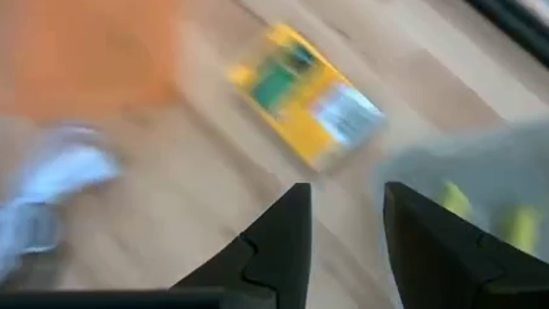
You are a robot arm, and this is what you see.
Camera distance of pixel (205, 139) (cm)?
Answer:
It's about 36.6 centimetres away.
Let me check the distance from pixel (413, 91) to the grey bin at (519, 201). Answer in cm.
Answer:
It comes to 11.6 centimetres.
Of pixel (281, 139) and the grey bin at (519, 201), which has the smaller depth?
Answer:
The closer one is the grey bin at (519, 201).
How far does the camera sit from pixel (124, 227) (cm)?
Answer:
Pixel (124, 227) sits about 37.4 centimetres away.
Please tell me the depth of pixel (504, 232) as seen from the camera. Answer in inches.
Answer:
The depth is 10.6 inches.
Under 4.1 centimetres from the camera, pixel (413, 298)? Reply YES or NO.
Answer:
NO
